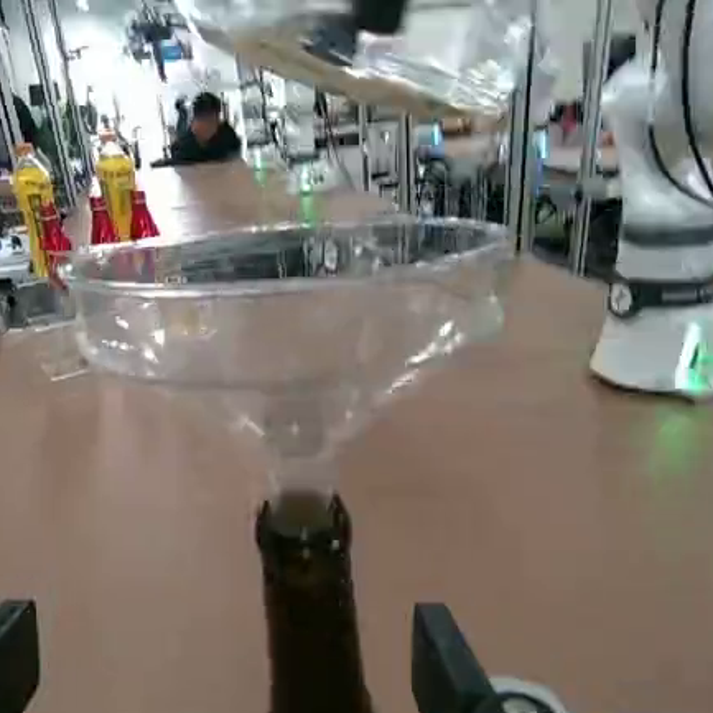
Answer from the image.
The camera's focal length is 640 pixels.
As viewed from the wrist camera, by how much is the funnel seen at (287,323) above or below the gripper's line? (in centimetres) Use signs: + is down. -7.0
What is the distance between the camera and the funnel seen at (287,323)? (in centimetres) 14.2
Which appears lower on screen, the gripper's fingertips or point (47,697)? Point (47,697).
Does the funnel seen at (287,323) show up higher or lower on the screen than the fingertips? Higher.
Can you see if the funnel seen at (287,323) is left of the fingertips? No.
